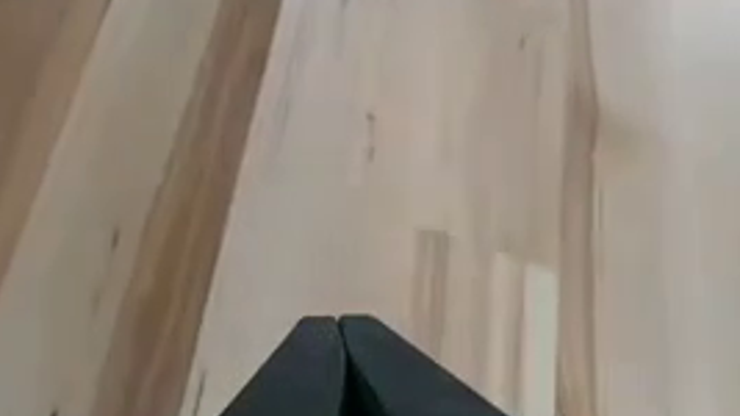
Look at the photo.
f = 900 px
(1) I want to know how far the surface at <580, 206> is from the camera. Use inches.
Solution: About 10.1 in
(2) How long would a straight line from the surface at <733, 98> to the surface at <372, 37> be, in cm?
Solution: About 12.3 cm
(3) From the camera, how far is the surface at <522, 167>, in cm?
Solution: About 25.6 cm
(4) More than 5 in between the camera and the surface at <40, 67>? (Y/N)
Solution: Y
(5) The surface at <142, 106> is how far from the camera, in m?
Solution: About 0.220 m
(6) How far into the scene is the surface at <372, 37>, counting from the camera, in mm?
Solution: About 258 mm
